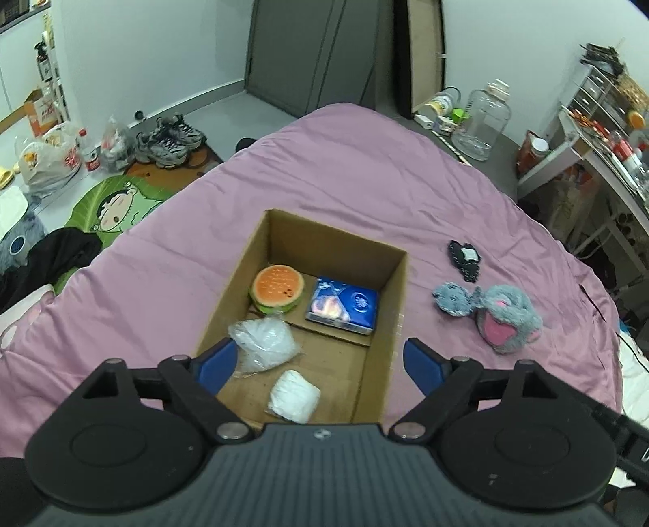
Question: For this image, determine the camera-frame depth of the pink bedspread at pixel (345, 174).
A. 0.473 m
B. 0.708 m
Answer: A

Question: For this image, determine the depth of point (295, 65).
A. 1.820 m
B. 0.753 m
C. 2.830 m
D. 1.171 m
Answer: D

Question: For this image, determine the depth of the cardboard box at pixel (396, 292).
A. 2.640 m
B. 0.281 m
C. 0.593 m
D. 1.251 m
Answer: B

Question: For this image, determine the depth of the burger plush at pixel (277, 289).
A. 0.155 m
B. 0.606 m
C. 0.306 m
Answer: C

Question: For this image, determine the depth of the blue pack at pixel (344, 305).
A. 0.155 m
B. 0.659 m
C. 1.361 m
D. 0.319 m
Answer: D

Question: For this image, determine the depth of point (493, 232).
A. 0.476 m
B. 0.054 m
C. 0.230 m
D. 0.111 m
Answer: A

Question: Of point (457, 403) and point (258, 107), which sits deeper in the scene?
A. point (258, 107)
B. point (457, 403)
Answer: A

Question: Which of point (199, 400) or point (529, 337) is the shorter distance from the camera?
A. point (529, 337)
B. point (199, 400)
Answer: B

